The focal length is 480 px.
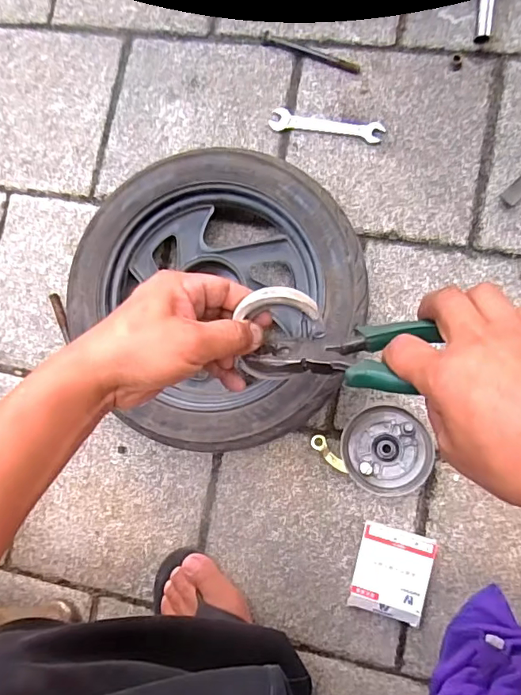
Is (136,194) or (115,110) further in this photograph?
(115,110)

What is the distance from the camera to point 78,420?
322 millimetres

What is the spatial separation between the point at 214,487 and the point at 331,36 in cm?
59.4

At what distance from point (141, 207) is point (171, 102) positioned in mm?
186

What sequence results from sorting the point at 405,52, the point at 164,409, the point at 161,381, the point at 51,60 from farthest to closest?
the point at 51,60, the point at 405,52, the point at 164,409, the point at 161,381

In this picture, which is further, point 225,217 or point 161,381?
point 225,217

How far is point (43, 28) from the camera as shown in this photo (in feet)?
2.23

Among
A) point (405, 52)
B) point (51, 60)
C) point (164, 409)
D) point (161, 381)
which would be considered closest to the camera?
point (161, 381)

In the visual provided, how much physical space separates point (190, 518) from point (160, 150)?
0.48 metres

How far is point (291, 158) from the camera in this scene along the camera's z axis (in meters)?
0.62

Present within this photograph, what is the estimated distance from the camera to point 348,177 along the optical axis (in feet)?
1.98

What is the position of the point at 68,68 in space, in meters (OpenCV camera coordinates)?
(-0.268, -0.390, 0.671)

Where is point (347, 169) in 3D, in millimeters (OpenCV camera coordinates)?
(110, -223, 603)

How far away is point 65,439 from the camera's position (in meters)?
0.32

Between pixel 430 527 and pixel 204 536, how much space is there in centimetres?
27.0

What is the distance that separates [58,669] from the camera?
252mm

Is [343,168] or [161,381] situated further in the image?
[343,168]

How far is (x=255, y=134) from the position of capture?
2.046 feet

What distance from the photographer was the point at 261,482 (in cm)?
59.0

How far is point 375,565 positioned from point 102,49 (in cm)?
75.7

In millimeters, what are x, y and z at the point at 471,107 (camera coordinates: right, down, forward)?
(257, -293, 585)

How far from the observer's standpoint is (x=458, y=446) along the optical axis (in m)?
0.27

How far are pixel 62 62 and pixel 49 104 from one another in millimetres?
64
